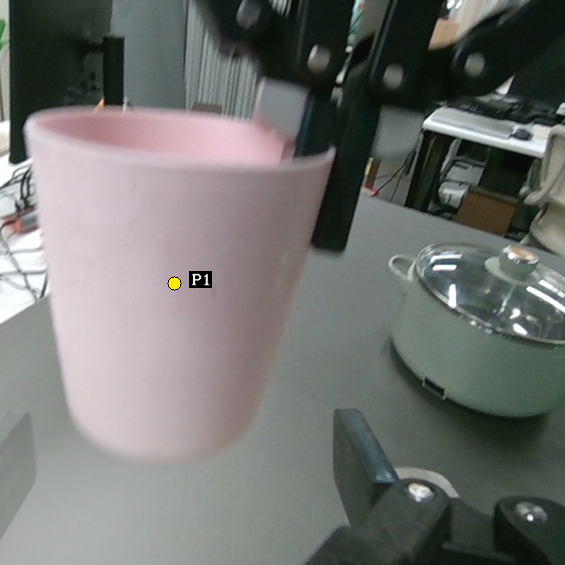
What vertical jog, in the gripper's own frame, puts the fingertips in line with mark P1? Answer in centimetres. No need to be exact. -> 6 cm up
